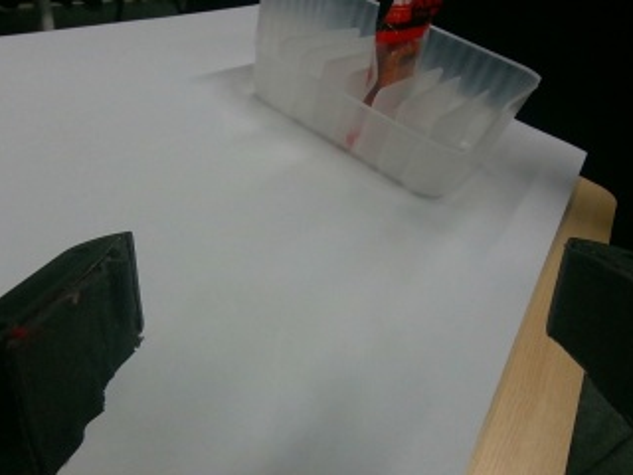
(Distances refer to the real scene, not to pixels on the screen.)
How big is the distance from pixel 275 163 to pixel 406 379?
0.643 ft

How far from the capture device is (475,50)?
40.4 centimetres

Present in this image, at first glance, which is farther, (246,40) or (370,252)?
(246,40)

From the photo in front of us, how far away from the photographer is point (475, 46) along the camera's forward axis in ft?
1.326

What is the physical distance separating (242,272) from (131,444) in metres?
0.108

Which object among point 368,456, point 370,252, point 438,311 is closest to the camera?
point 368,456

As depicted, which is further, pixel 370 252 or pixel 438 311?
pixel 370 252

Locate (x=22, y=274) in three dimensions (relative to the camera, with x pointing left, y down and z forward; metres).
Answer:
(0.151, 0.019, 0.214)

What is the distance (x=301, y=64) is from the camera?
0.368m

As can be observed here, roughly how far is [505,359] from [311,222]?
5.85 inches

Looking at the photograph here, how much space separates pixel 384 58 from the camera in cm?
35.0

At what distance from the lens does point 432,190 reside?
1.157 feet

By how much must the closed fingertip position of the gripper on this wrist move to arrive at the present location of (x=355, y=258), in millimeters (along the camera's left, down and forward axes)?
(-19, 6, 172)

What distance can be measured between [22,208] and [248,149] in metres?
0.166

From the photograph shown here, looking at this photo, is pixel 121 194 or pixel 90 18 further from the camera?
pixel 90 18

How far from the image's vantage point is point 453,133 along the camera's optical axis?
1.245 ft

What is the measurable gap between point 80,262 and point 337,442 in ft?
0.516

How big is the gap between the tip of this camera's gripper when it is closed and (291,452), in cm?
11.2

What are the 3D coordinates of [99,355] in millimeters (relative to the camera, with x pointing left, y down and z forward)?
(37, 20, 72)

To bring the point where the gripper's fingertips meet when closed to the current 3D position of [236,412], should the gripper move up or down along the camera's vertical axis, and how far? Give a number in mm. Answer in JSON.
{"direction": "down", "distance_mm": 71}

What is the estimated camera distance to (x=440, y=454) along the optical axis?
0.201m

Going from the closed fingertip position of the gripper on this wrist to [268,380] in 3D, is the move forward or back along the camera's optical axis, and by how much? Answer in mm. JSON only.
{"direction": "forward", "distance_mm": 92}

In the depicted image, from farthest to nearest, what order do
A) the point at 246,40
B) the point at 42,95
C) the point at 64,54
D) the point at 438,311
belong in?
the point at 246,40
the point at 64,54
the point at 42,95
the point at 438,311

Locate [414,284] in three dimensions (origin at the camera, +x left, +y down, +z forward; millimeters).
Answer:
(-64, 30, 282)

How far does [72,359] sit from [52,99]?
34.7cm

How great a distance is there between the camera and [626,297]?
0.239ft

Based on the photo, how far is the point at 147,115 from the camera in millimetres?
352
